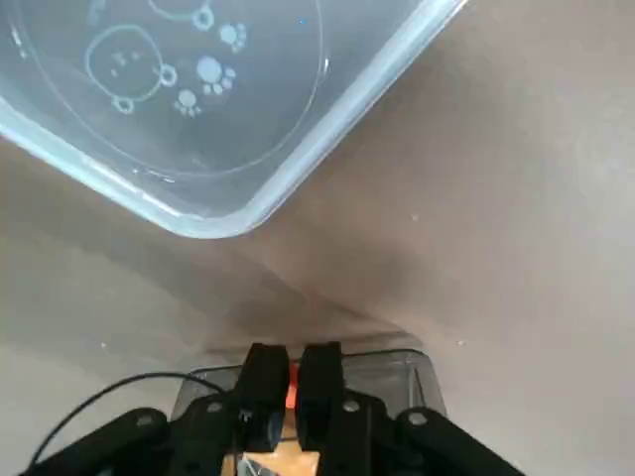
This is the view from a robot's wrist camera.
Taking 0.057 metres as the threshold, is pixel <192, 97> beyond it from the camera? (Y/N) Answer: Y
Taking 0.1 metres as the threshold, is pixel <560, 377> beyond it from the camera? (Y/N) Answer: Y
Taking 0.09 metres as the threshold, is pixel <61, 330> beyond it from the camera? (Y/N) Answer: Y
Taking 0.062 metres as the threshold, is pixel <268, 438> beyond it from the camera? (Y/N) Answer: Y
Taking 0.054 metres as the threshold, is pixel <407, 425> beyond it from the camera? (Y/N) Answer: Y
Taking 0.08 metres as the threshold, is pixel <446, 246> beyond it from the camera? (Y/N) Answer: Y
